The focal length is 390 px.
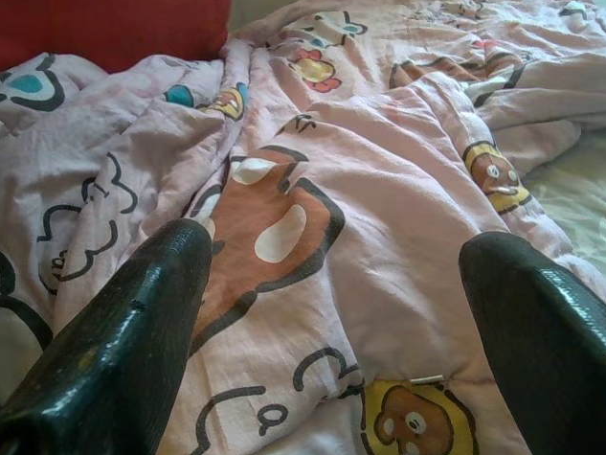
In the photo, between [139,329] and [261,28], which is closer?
[139,329]

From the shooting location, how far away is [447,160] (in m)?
0.346

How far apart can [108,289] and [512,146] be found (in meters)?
0.434

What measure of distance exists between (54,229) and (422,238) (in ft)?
1.002

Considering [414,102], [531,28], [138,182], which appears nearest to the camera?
[138,182]

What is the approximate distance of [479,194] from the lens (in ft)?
1.067

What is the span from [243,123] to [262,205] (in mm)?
186

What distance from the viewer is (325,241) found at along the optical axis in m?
0.251

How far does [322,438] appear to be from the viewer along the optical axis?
8.73 inches

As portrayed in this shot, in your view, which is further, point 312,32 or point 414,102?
point 312,32

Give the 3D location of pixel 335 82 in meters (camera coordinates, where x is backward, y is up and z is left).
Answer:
(-0.598, 0.224, -0.049)

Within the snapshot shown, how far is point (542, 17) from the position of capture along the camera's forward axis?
74.2cm

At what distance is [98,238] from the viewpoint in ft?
1.058

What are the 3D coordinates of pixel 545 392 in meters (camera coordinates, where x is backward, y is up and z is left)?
(-0.068, -0.029, -0.043)

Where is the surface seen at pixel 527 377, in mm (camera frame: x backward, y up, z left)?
(-73, -29, -43)

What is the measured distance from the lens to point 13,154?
333 mm

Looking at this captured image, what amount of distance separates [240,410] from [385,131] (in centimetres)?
27.5

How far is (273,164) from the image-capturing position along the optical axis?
35.2 cm

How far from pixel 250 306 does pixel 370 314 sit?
0.255ft

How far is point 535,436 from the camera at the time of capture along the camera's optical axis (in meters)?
0.071

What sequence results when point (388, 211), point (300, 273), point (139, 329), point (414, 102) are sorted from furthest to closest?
1. point (414, 102)
2. point (388, 211)
3. point (300, 273)
4. point (139, 329)

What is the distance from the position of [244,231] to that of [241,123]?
0.686 feet

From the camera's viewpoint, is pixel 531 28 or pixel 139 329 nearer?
pixel 139 329
